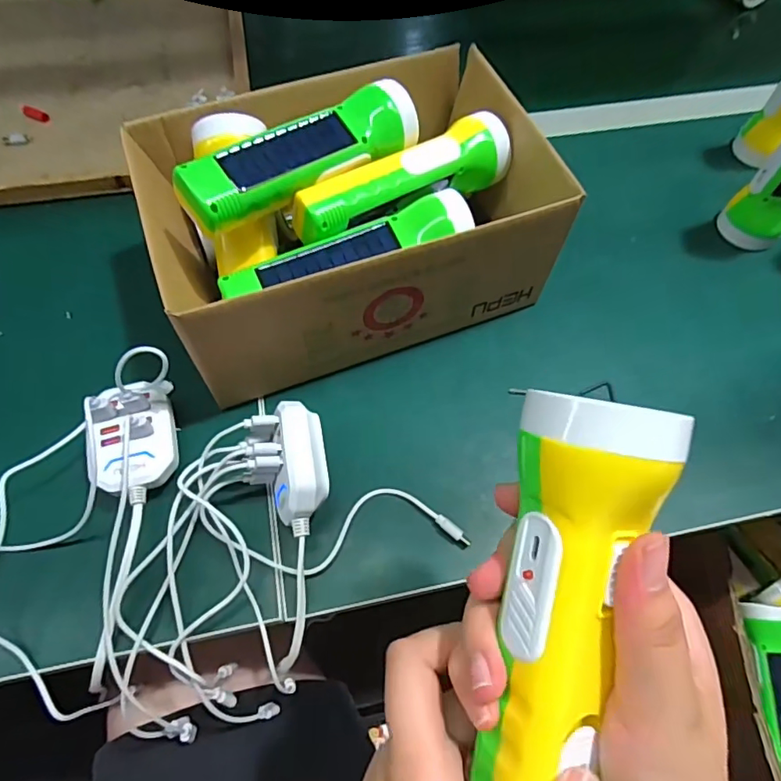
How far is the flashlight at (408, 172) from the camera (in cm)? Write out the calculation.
Edges: (296, 234), (509, 137)
Real size ≈ 16.5 cm
Size in the image = √((509 − 296)² + (234 − 137)²) = 234 px
Focal length ≈ 520 px
Distance = focal length × real size / size in the image = 520 × 16.5 / 234 = 36.7 cm
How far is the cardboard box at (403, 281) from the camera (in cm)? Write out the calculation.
Edges: (156, 287), (579, 181)
Real size ≈ 32.5 cm
Size in the image = √((579 − 156)² + (287 − 181)²) = 436 px
Distance = focal length × real size / size in the image = 520 × 32.5 / 436 = 38.8 cm
